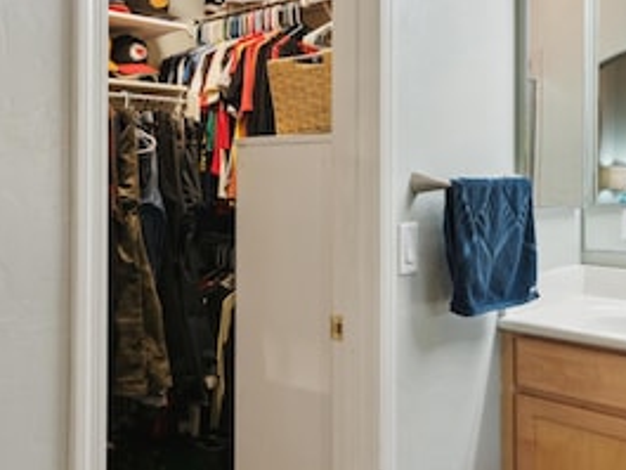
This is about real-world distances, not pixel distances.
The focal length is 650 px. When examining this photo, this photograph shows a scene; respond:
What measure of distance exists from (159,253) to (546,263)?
1320mm

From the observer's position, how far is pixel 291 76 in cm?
181

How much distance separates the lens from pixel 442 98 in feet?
5.45

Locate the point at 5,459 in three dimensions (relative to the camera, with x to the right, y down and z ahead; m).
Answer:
(-0.41, 0.30, 0.81)

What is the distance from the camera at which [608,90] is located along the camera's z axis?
2277 mm

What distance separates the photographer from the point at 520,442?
1922mm

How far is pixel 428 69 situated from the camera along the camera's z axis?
1.60 m

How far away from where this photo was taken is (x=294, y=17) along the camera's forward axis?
2.66m

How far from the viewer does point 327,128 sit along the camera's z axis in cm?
177

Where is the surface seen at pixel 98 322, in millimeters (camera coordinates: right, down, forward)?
(-311, 125, 893)

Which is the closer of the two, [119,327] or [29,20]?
[29,20]

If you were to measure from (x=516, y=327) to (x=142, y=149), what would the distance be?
1.43 meters

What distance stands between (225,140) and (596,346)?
1468 millimetres

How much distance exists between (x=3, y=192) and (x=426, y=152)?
1.06 metres

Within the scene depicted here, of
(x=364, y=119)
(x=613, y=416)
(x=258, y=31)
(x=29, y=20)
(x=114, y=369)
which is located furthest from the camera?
(x=258, y=31)

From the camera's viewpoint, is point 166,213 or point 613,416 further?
point 166,213

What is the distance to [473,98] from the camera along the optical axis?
1778mm

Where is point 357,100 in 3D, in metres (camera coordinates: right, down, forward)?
(0.09, -0.30, 1.45)

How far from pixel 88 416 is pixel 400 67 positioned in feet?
3.34

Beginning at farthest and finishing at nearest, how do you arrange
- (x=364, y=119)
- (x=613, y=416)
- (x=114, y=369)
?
(x=114, y=369), (x=613, y=416), (x=364, y=119)

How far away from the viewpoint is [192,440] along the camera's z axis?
2.61 meters

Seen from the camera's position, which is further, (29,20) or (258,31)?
(258,31)

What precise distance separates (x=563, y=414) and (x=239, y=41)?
1.76 m
